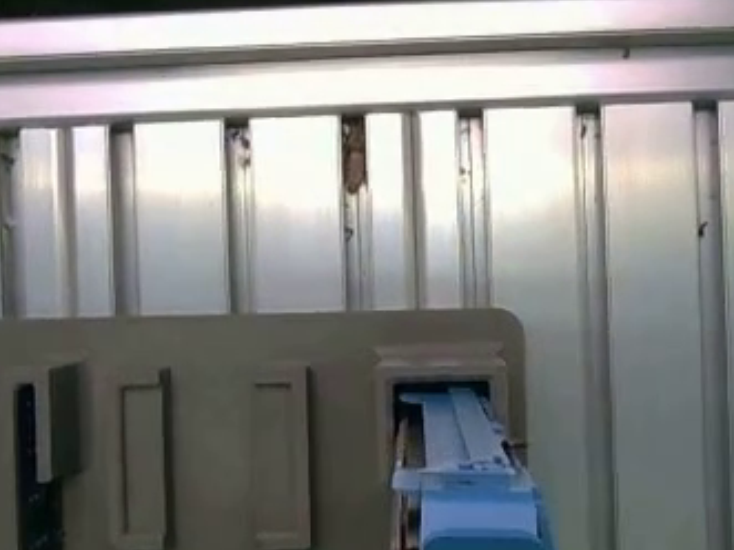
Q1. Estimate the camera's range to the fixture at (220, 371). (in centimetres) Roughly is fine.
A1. 29 centimetres

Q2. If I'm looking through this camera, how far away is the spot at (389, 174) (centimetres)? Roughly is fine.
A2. 30 centimetres

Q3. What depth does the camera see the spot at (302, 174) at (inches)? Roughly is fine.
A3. 12 inches

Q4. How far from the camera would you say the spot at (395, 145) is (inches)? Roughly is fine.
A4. 12 inches

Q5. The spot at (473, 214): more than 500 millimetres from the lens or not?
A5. nope

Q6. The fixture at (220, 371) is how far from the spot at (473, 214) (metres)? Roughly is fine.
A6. 0.10 metres

